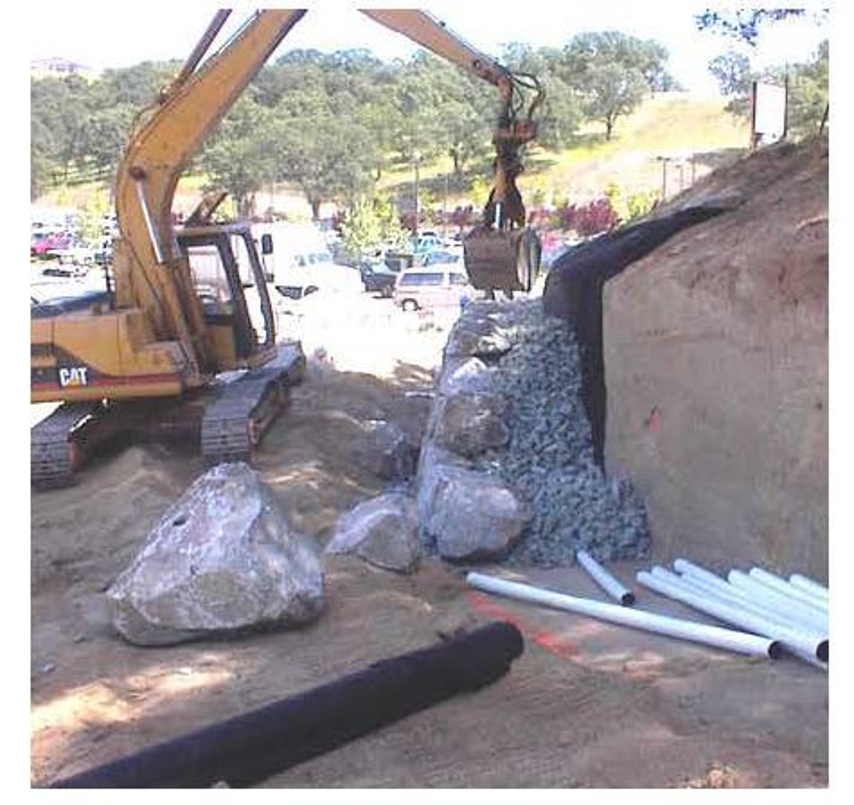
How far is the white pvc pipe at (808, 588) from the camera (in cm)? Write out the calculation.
Opposite edges: (789, 576), (829, 597)
Actual span ≈ 24.2 cm
Apparent span = √((829 - 789)² + (597 - 576)²) = 45 px
Focal length ≈ 1190 px
Distance = focal length · actual span / apparent span = 1190 · 24.2 / 45 = 640.0 cm
